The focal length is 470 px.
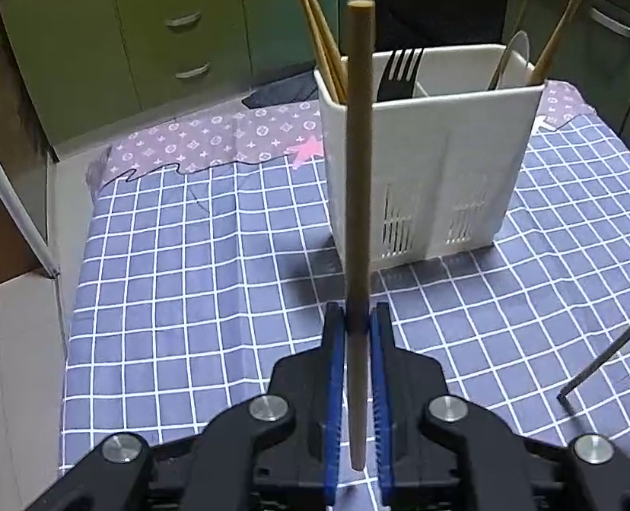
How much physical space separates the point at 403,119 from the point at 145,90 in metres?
1.660

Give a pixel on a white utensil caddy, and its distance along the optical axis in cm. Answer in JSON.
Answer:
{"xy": [440, 153], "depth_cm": 28.3}

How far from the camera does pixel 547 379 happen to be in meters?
0.297

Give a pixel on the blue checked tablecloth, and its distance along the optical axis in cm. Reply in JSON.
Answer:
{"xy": [208, 282], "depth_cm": 37.6}

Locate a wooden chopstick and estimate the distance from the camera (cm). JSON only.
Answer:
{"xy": [358, 176], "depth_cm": 10.4}

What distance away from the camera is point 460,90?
311 millimetres

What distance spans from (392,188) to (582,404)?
0.206 m

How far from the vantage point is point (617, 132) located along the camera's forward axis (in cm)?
82.3

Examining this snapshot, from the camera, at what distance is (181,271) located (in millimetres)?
385

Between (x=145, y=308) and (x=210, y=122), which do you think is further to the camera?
(x=210, y=122)

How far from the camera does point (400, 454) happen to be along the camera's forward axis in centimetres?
7.2

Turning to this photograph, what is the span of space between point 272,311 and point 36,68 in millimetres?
1564

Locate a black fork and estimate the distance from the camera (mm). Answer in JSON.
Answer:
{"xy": [400, 73], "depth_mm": 297}

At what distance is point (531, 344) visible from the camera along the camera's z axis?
31.8cm

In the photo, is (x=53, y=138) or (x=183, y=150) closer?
(x=183, y=150)

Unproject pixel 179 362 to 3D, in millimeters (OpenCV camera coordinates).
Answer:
(-100, 80, 331)

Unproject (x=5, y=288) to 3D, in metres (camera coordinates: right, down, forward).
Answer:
(-1.011, 0.135, 1.287)

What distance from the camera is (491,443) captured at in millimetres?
68

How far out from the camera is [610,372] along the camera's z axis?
29.3 centimetres

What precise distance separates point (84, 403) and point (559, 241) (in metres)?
0.413

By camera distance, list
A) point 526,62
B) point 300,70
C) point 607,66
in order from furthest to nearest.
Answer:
point 300,70
point 607,66
point 526,62
